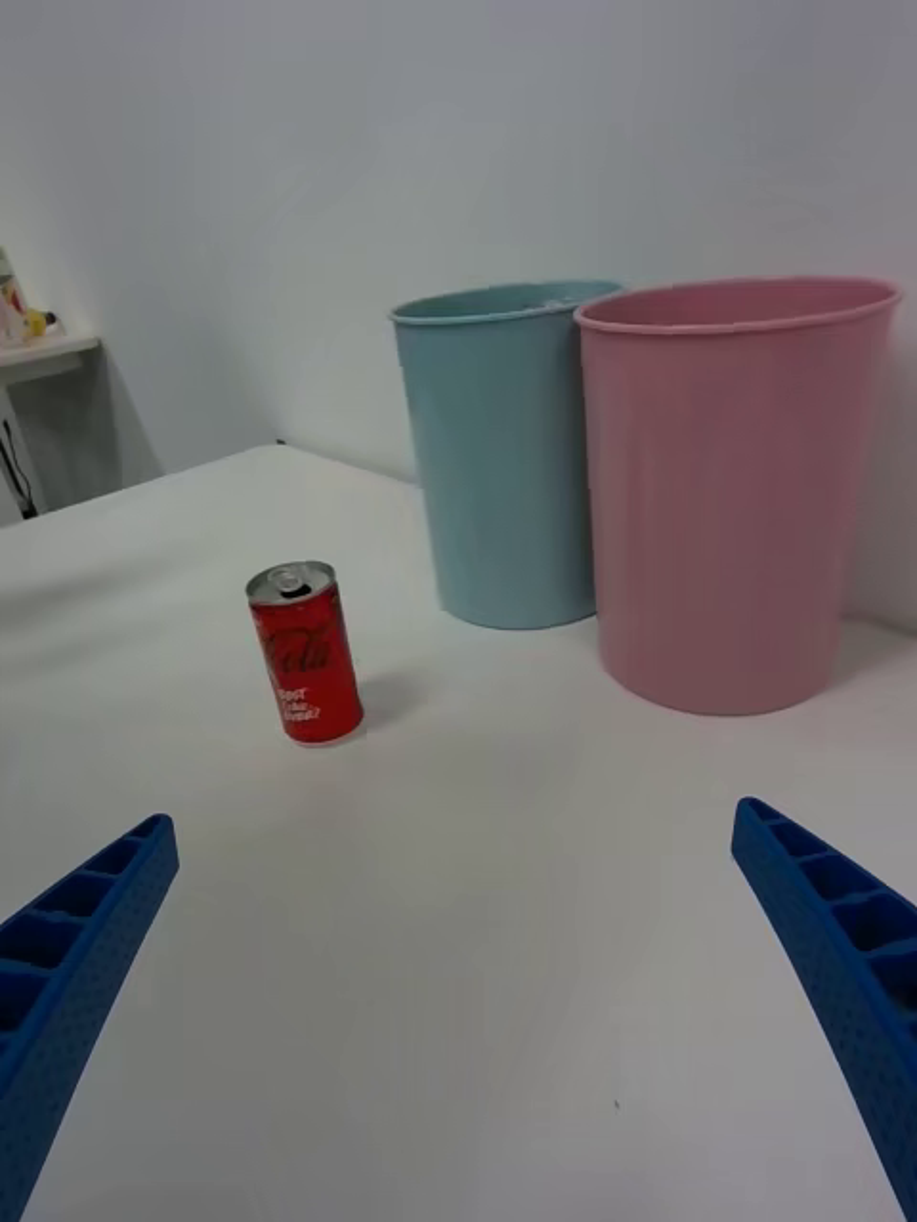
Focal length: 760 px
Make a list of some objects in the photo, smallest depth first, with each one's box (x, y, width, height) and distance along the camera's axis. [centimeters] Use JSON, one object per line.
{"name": "pink trash bin", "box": [575, 277, 325, 437], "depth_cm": 35.9}
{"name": "red soda can", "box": [246, 561, 117, 182], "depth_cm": 41.4}
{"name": "light blue trash bin", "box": [392, 281, 227, 347], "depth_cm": 46.6}

